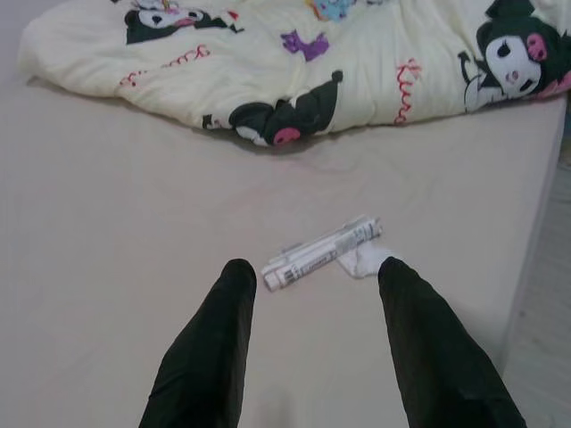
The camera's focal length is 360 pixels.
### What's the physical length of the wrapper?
14.2 cm

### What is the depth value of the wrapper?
39.1 cm

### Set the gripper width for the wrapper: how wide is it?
2.9 cm

